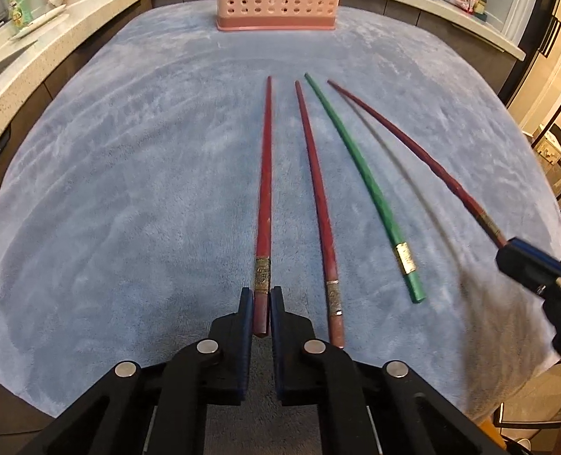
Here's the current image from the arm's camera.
Am I right that the point at 119,157 is closer to the camera than the point at 162,264, or not? Return a boolean.
false

What distance separates the point at 391,130 from the camera? A rough figure will do. Spell it out.
twenty-two centimetres

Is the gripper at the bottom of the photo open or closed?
Nearly closed, around a stick

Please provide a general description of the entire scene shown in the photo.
Several slender sticks resembling chopsticks, three reddish and one green, each with a decorative band, are seen on or above a mottled blue-grey table surface. The dark fingers of a gripper extend from the bottom edge around one of the reddish sticks, and another dark mechanical part is visible at the right edge. Part of a pink container stands at the far side of the table, with counters visible in the background.

Determine whether the point at 74,51 is positioned farther from the camera than the blue-clothed desk near 130,204. Return a boolean.
true

Find the depth of the point at 308,249. A rough figure will do. Spell it out.
sixteen centimetres

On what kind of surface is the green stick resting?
A mottled blue-grey tabletop

